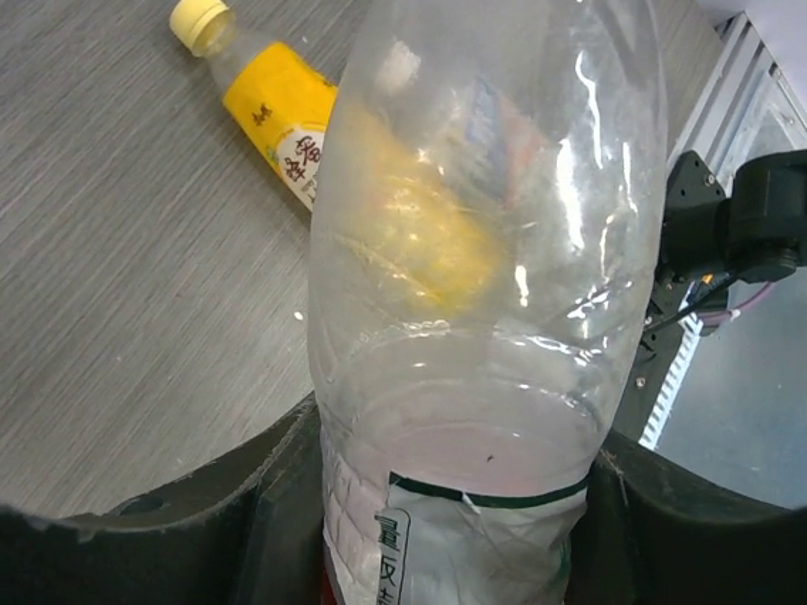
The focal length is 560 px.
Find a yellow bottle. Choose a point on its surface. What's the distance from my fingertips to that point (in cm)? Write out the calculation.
Where the fingertips would meet: at (443, 396), depth: about 14.9 cm
Yellow bottle: at (286, 120), depth: about 28.6 cm
Ahead = object depth - fingertip depth = 28.6 - 14.9 = 13.7 cm
Right of the fingertips: about -8.4 cm
Down from the fingertips: about -12.6 cm
Total distance = sqrt(ahead^2 + right^2 + down^2) = sqrt(13.7^2 + (-8.4)^2 + (-12.6)^2) = 20.4 cm
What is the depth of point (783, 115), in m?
0.647
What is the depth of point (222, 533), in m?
0.069
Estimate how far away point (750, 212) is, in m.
0.406
